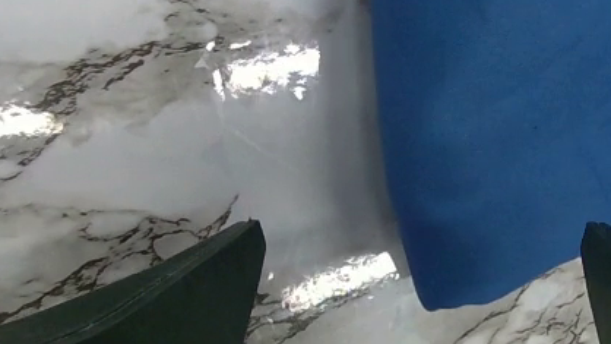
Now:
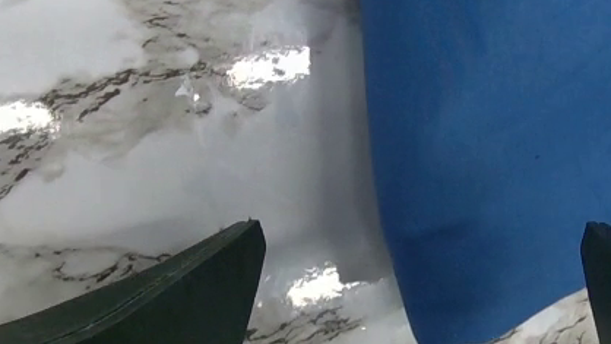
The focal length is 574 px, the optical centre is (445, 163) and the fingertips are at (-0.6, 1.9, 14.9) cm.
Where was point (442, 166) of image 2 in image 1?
[445, 134]
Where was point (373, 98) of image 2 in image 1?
[381, 74]
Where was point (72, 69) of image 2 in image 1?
[99, 40]
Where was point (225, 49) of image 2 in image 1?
[242, 24]
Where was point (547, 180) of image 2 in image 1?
[544, 151]
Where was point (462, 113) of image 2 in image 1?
[464, 83]
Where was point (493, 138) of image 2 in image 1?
[493, 108]
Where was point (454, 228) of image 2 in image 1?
[456, 196]
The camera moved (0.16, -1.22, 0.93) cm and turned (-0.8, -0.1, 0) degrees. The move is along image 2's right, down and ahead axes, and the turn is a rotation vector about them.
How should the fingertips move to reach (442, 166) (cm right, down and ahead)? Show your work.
Match in image 1: (445, 134)
Lens distortion: small
Corrected for the turn = (445, 134) rotated by (0.8, 0.1, 0) degrees = (446, 126)
Parallax in y = 126 - 166 = -40 px
Pixels from centre = 126 - 163 = -37 px
Depth = (focal length * move down - pixels from centre * move ahead) / parallax = (574 * (-1.22) - (-37) * 0.93) / (-40) = (-700.28 - (-34.41)) / (-40) = -665.87 / (-40) = 16.6 cm
Right of the camera = (x - centre x) * depth / focal length = (442 - 445) * 16.6 / 574 = -0.1 cm
Down from the camera = (y - centre y) * depth / focal length = (166 - 163) * 16.6 / 574 = 0.1 cm
Offset = (right, down, depth) - fingertips = (-0.1, 0.1, 16.6) - (-0.6, 1.9, 14.9) = (0.5, -1.8, 1.7) cm
Between the fingers? no
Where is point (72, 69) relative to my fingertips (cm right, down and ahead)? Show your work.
Match in image 1: (99, 40)
Lens distortion: small
Corrected for the turn = (99, 40) rotated by (0.8, 0.1, 0) degrees = (99, 32)
Parallax in y = 32 - 69 = -37 px
Pixels from centre = 32 - 163 = -131 px
Depth = (focal length * move down - pixels from centre * move ahead) / parallax = (574 * (-1.22) - (-131) * 0.93) / (-37) = (-700.28 - (-121.83)) / (-37) = -578.45 / (-37) = 15.6 cm
Right of the camera: about -10.3 cm
Down from the camera: about -2.6 cm
Offset = (right, down, depth) - fingertips = (-10.3, -2.6, 15.6) - (-0.6, 1.9, 14.9) = (-9.7, -4.5, 0.7) cm
Between the fingers? no
